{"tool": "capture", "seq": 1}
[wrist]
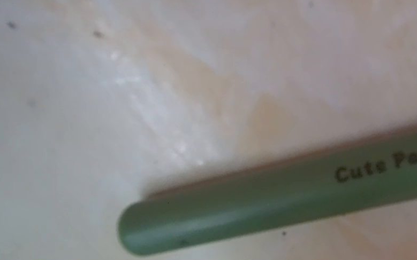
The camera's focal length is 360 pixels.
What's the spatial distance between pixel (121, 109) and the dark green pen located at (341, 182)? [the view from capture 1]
42 mm
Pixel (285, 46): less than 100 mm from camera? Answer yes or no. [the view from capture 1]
Yes
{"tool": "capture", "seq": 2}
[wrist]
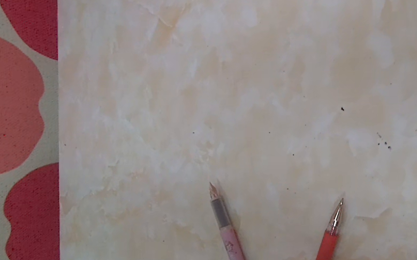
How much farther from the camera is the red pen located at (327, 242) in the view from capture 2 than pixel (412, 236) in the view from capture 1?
172 mm
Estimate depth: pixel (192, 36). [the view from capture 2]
379 mm
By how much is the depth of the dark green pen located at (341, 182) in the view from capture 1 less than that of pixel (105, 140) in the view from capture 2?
453 mm
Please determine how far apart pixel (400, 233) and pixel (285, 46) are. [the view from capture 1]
44 mm
